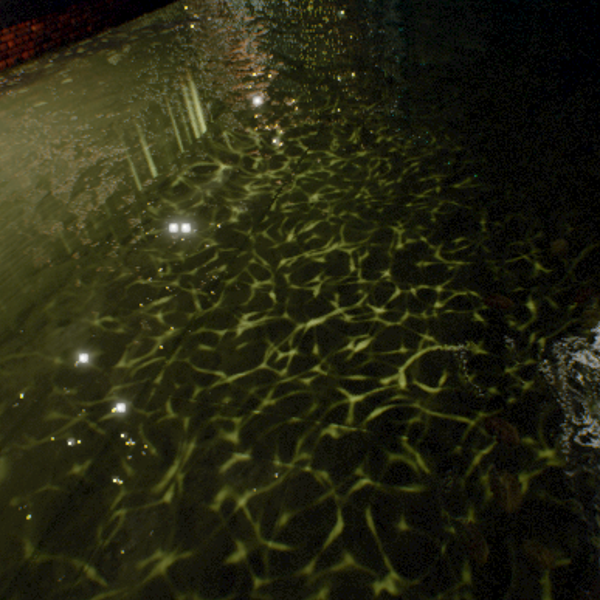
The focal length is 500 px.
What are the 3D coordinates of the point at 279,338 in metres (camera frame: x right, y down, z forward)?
(-0.31, 0.60, 8.28)

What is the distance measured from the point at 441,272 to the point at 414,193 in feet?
9.65

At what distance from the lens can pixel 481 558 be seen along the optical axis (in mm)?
1569

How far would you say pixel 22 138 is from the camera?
780cm

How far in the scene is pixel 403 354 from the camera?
7620 millimetres

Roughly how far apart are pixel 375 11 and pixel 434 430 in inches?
470

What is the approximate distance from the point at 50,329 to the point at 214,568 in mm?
4542

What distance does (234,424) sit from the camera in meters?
6.97

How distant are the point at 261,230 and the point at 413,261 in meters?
3.30

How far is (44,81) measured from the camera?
7993mm

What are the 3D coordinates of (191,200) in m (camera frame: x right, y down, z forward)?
(-2.37, -2.23, 10.96)

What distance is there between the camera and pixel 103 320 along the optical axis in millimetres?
8424

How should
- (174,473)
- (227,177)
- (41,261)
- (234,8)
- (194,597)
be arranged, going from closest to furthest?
(194,597) → (174,473) → (41,261) → (227,177) → (234,8)

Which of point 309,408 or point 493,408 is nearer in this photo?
point 493,408

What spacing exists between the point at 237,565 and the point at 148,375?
306 centimetres

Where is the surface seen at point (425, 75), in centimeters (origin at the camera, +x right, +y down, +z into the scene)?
(389, -696, 1449)

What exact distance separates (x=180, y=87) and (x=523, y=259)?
849 centimetres

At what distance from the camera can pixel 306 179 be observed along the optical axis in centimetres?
1193

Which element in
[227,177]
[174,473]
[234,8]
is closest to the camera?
[174,473]

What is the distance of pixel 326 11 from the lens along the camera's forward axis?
14.5 metres

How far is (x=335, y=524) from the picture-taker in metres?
5.93

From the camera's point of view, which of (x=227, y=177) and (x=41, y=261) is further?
(x=227, y=177)
